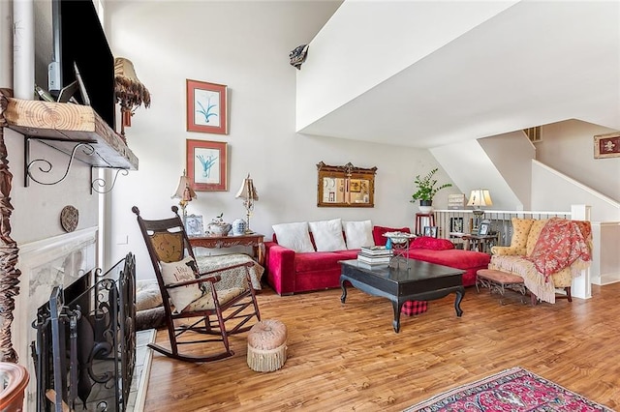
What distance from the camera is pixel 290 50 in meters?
4.71

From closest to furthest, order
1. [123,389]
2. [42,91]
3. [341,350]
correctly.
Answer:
[42,91] < [123,389] < [341,350]

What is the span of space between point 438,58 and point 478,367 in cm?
235

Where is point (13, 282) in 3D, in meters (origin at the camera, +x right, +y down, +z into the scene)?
(-0.91, 0.24, 0.91)

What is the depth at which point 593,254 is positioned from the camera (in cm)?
442

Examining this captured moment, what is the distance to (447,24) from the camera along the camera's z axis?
6.96 feet

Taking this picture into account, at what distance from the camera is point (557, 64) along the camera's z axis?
7.82 ft

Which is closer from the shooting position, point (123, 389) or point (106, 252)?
point (123, 389)

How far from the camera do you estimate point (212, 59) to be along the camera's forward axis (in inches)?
166

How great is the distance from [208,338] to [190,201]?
199cm

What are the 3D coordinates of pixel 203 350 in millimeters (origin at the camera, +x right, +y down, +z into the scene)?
(-849, 1159, 2377)

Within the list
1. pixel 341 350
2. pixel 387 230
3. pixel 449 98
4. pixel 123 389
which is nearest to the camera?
pixel 123 389

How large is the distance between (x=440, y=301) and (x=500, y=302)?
705 millimetres

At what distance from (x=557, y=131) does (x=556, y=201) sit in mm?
1783

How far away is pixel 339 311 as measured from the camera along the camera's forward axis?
127 inches

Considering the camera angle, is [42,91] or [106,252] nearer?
[42,91]

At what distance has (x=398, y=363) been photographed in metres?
2.19

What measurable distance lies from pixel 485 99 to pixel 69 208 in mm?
3731

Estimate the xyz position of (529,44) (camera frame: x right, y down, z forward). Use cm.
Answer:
(156, -115, 211)

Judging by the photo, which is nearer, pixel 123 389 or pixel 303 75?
pixel 123 389

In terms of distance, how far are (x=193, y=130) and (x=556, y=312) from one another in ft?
16.1

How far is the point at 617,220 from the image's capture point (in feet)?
15.6

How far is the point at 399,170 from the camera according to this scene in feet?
18.8
